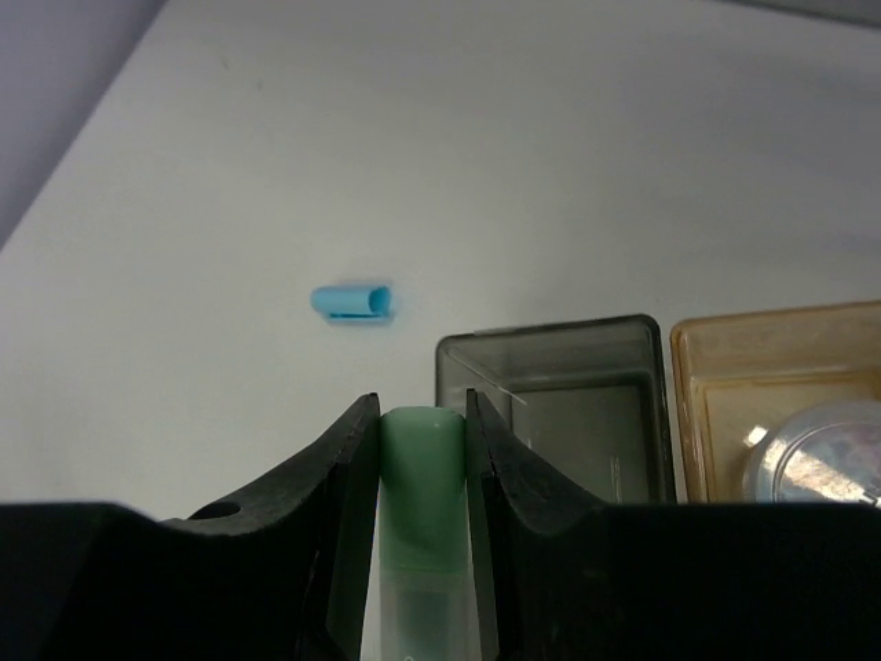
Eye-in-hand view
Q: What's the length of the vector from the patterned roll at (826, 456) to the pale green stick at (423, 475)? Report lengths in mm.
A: 124 mm
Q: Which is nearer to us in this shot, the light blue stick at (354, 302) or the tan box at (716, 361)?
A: the tan box
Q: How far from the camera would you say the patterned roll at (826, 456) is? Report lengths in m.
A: 0.160 m
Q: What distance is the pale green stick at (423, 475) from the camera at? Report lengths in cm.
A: 12.3 cm
